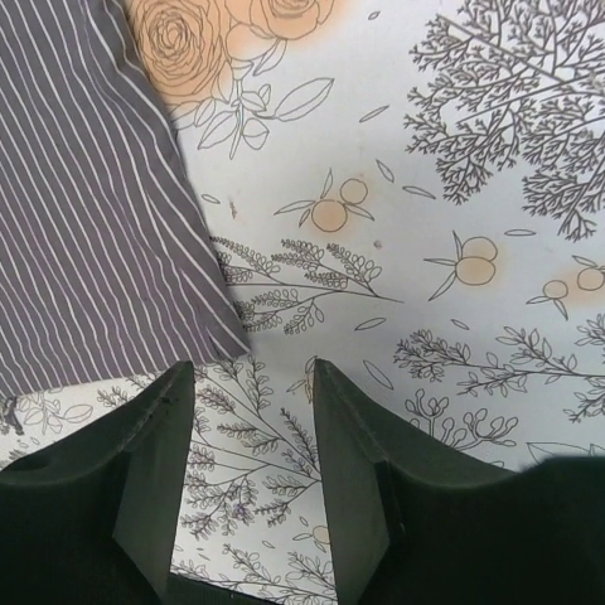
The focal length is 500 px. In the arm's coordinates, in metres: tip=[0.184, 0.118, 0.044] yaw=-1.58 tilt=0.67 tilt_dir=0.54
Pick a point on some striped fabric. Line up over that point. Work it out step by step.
Striped fabric: pixel (34, 255)
Spot straight below the gripper: (290, 334)
Offset right in the image ≈ -0.116 m
Offset up in the image ≈ 0.020 m
Image right, in the arm's axes = (cos(yaw), sin(yaw)) = (cos(-1.58), sin(-1.58)) = (-0.009, -1.000)
Image up, in the arm's axes = (-sin(yaw), cos(yaw)) = (1.000, -0.009)
Move = offset right × image right + offset up × image up = -0.116 × (-0.009, -1.000) + 0.020 × (1.000, -0.009) = (0.021, 0.116) m
Goal = tip + move = (0.184, 0.118) + (0.021, 0.116) = (0.205, 0.234) m
Length of the move = √(0.021² + 0.116²) = 0.118 m
Already lined up (within 0.02 m)? 0.118 ≥ 0.02, so no
